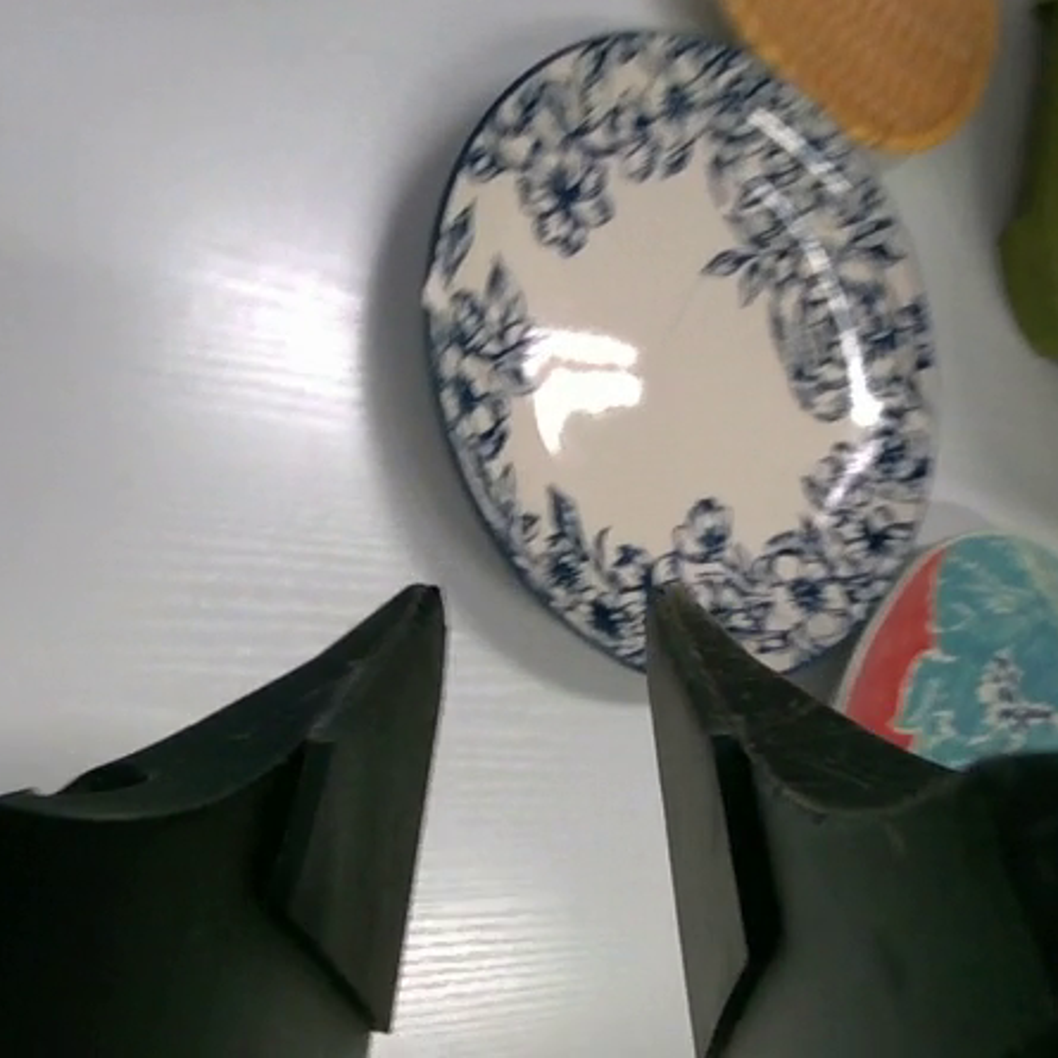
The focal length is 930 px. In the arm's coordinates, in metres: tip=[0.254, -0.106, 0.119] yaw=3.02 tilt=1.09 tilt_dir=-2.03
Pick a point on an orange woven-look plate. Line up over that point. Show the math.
Orange woven-look plate: at (873, 10)
Spot straight below the gripper: (321, 600)
Error right in the picture ≈ 0.214 m
Error up in the picture ≈ 0.235 m
Picture right, in the arm's axes = (cos(yaw), sin(yaw)) = (cos(3.02), sin(3.02)) = (-0.993, 0.121)
Picture up, in the arm's axes = (-sin(yaw), cos(yaw)) = (-0.121, -0.993)
Move = error right · picture right + error up · picture up = 0.214 · (-0.993, 0.121) + 0.235 · (-0.121, -0.993) = (-0.241, -0.207) m
Goal = tip + move = (0.254, -0.106) + (-0.241, -0.207) = (0.013, -0.313) m
Length of the move = √((-0.241)² + (-0.207)²) = 0.318 m
Lined up already (within 0.02 m)? 0.318 ≥ 0.02, so no
